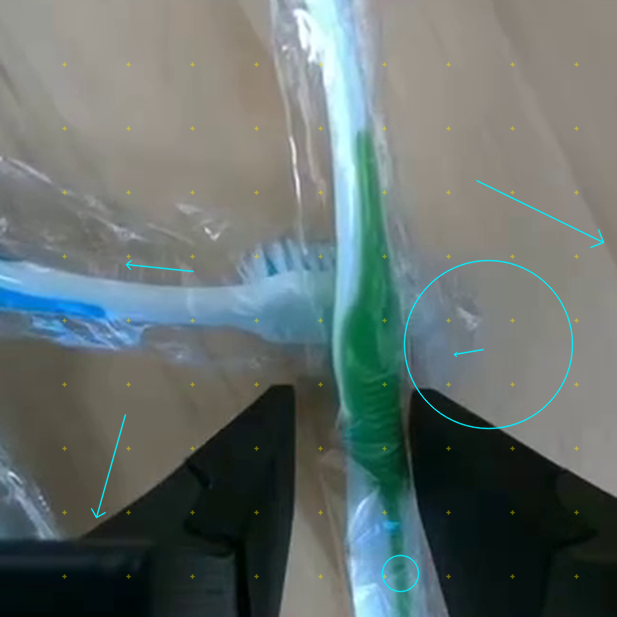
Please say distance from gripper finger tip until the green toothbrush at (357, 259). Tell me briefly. 0.031 m, roughly.
